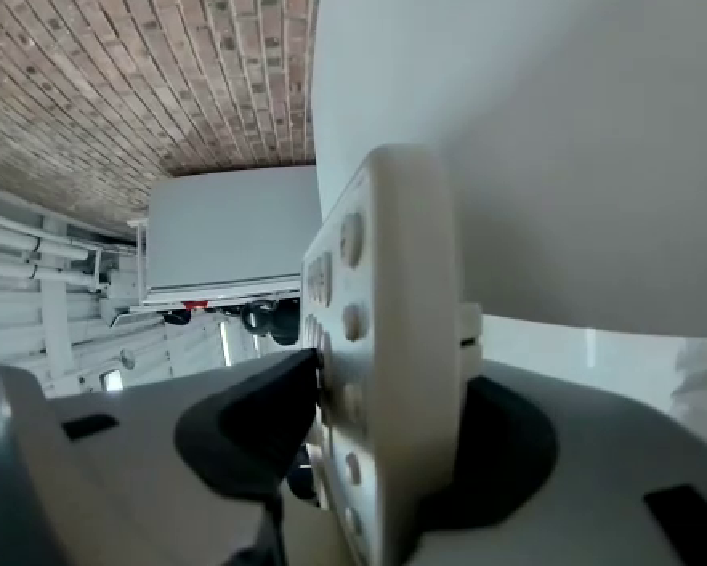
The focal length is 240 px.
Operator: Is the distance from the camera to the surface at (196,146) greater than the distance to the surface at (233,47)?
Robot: Yep.
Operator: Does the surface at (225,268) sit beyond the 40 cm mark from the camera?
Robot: Yep.
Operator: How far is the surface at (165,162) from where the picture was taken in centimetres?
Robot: ~82.8 cm.
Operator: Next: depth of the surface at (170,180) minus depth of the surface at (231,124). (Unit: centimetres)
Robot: ~17.0 cm.
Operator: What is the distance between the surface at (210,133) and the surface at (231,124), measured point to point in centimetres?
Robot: ~10.2 cm.
